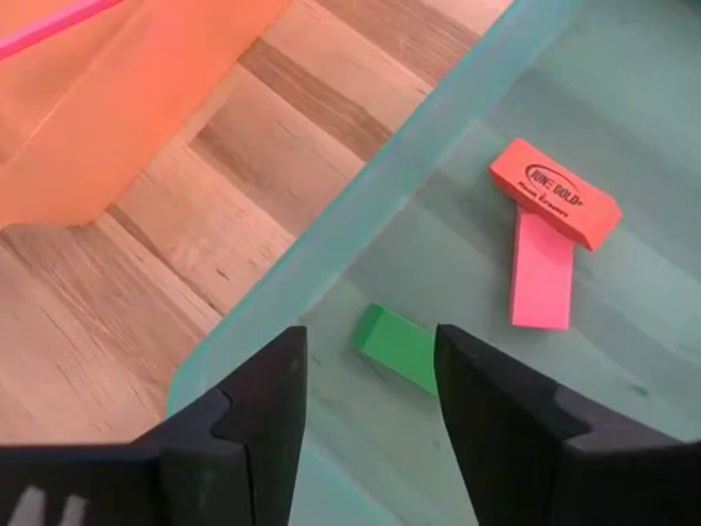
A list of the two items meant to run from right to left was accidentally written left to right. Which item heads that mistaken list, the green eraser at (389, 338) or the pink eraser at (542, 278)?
the green eraser
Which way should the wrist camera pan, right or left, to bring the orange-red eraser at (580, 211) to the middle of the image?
right
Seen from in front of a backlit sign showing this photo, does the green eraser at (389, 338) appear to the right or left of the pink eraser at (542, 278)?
left
